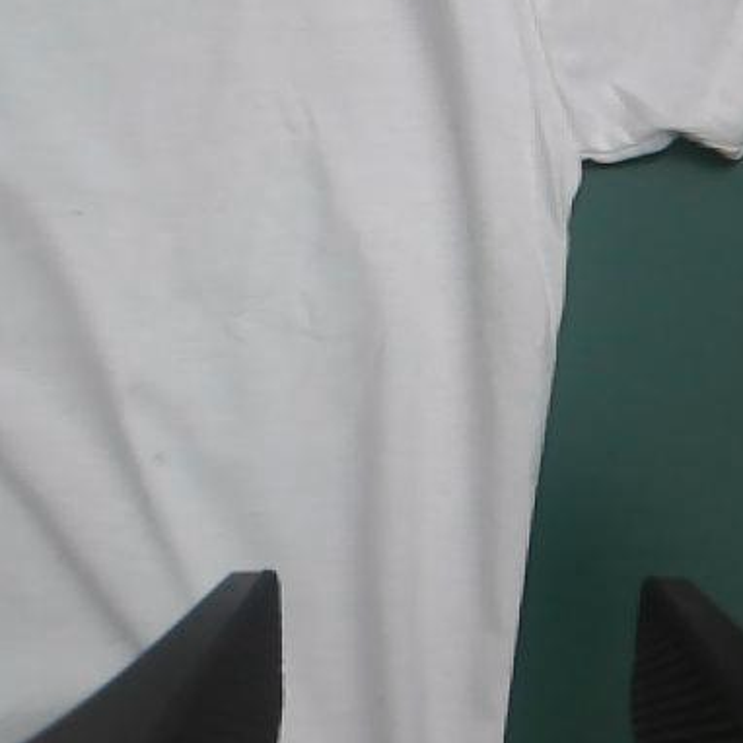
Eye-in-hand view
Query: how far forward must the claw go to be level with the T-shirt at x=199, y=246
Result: about 23.5 cm
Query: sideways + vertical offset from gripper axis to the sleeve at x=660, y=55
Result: right: 7.4 cm, then up: 6.3 cm
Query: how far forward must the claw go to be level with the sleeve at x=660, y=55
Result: about 26.4 cm
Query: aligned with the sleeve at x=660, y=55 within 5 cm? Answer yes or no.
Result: no
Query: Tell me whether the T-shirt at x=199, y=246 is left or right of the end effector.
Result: left
